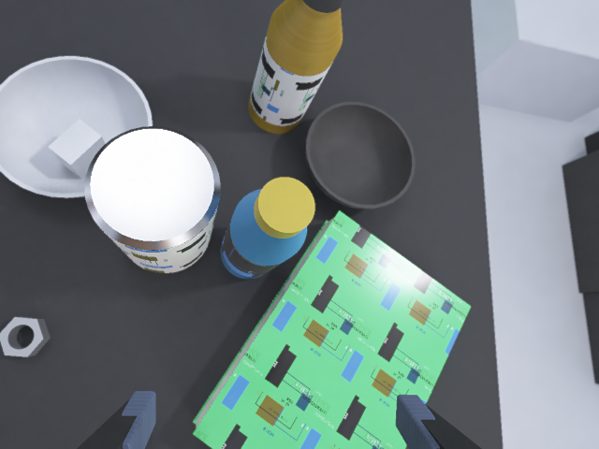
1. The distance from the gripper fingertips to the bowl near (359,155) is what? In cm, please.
26 cm.
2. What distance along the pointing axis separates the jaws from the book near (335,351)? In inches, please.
4 in.
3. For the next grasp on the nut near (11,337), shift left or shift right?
Left.
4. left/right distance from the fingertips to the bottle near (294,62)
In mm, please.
18 mm to the right.
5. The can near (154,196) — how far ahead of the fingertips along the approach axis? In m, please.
0.05 m.
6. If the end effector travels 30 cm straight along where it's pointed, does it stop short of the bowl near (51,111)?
Nope.
